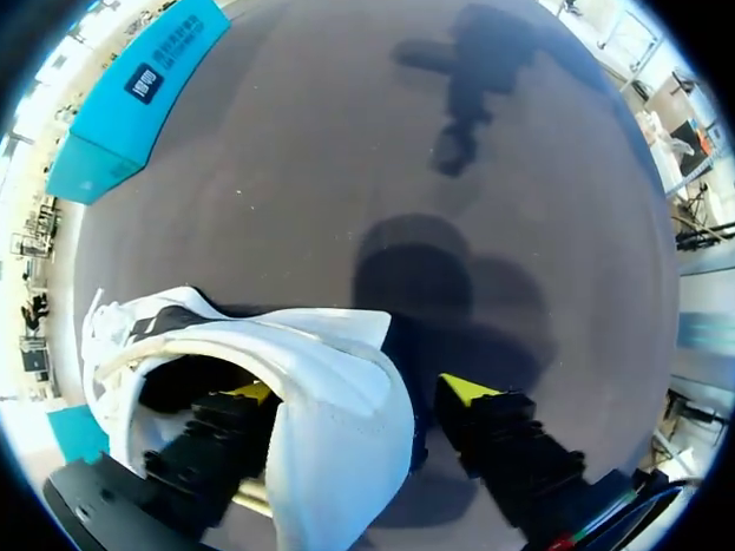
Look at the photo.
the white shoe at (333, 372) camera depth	2.9 in
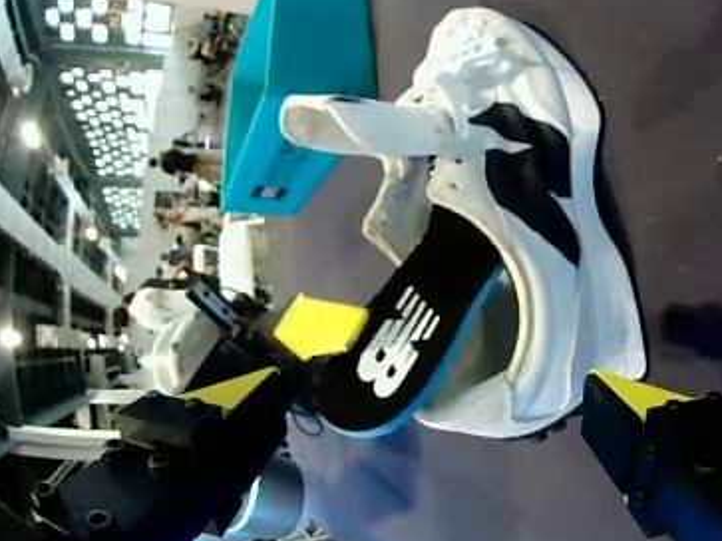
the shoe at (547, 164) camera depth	7.8 in
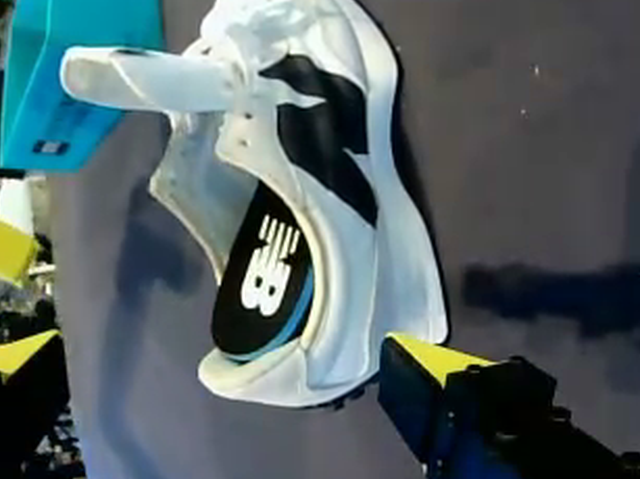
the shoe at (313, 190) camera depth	7.5 in
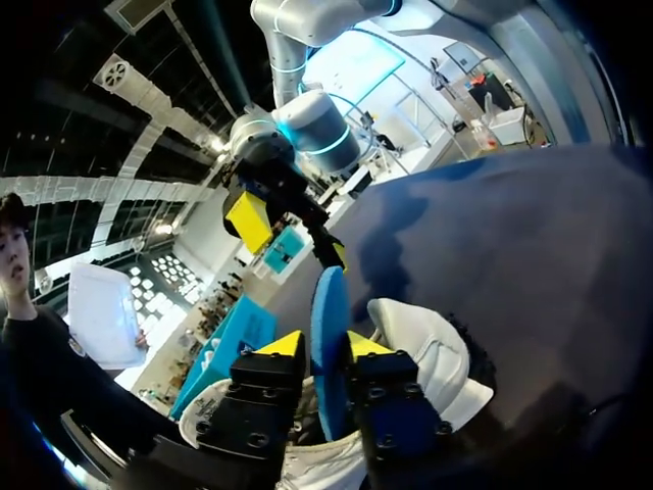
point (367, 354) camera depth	3.3 in
